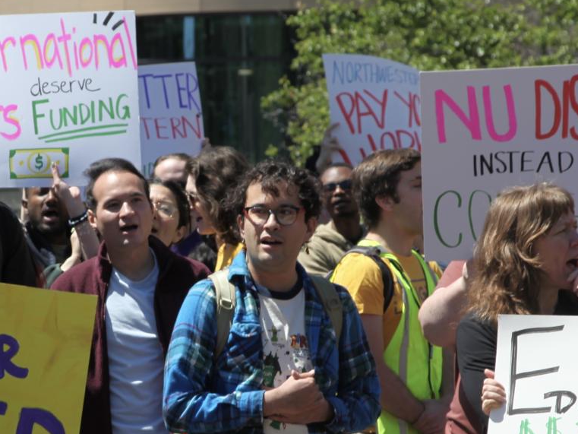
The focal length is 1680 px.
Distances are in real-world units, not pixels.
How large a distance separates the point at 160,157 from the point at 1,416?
14.0 feet

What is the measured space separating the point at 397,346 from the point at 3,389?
5.82ft

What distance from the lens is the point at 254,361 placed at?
17.7 ft

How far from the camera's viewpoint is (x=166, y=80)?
10.1 m

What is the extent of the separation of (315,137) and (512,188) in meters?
21.6

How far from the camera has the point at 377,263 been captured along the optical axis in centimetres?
659

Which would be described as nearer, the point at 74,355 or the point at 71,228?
the point at 74,355

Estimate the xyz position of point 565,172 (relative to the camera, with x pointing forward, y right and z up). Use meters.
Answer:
(6.50, 1.05, 0.17)

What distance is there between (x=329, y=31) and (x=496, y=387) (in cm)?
2586

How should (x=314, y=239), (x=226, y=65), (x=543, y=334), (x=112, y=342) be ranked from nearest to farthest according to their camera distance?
1. (x=543, y=334)
2. (x=112, y=342)
3. (x=314, y=239)
4. (x=226, y=65)

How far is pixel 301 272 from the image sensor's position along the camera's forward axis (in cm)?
561

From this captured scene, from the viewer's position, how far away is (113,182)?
5970 millimetres

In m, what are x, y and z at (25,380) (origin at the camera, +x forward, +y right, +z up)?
(5.67, -0.90, -0.55)

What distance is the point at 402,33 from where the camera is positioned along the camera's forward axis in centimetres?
2551

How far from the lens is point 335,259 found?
7130 millimetres

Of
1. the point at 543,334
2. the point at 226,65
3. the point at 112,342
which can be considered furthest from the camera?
the point at 226,65

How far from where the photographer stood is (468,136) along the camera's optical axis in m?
6.48

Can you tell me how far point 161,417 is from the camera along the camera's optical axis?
5.95 m

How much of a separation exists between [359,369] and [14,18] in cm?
282

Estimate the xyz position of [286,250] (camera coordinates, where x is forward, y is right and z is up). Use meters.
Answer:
(5.46, -0.01, -0.11)

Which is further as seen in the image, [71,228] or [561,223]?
[71,228]

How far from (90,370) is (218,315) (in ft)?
2.58
